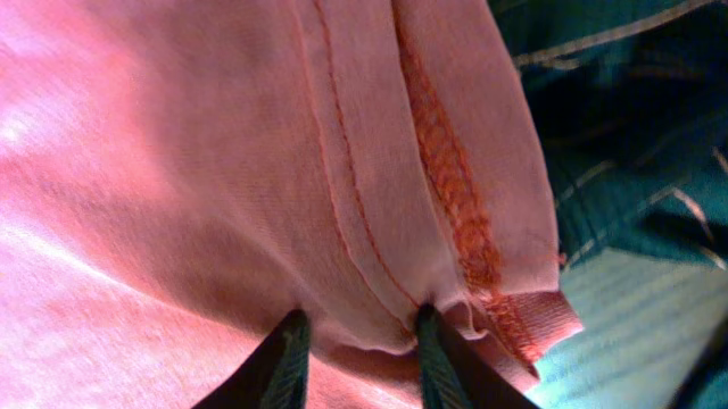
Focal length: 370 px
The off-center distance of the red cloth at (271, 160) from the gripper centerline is 2.0cm left.
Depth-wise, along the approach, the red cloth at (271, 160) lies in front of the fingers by 0.7cm.
